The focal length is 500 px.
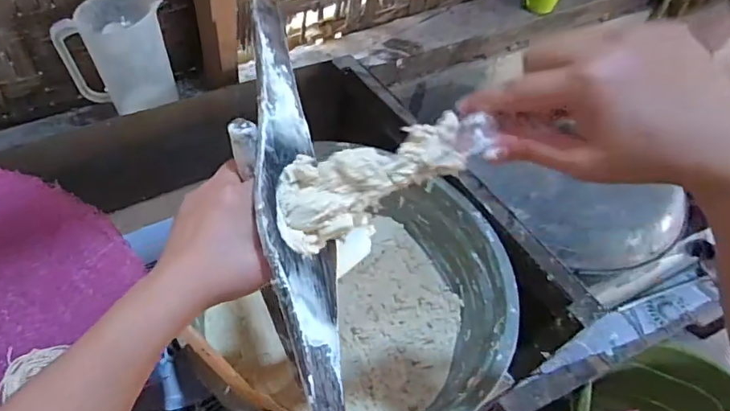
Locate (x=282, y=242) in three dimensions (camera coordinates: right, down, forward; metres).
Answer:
(-0.049, 0.022, 0.289)

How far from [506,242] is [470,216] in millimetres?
58

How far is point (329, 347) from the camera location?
290 millimetres

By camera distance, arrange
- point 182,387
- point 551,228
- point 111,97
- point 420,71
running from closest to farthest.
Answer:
point 182,387 → point 111,97 → point 551,228 → point 420,71

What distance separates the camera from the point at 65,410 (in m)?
0.261

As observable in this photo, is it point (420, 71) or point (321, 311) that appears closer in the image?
point (321, 311)

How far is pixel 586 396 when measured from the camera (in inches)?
47.57

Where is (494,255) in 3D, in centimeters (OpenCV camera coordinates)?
(15.7, 6.5, 66.4)

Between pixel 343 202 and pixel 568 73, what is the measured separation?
134 mm

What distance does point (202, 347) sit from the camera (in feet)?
1.583

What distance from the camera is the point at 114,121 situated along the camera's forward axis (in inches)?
27.13

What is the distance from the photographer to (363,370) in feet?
2.091

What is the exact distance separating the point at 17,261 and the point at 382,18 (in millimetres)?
880

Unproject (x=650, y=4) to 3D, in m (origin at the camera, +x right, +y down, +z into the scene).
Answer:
(0.737, -0.525, 1.490)

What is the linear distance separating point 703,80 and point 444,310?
492 mm

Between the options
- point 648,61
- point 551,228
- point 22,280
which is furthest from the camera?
point 551,228

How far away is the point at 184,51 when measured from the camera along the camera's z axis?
0.841m

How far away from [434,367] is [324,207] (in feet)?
1.515

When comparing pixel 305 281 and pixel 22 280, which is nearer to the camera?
pixel 305 281

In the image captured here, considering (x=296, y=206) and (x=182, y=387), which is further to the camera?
(x=182, y=387)

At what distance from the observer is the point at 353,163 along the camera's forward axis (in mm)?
303

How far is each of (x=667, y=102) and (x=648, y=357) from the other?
52.90 inches

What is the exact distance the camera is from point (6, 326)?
1.476 ft
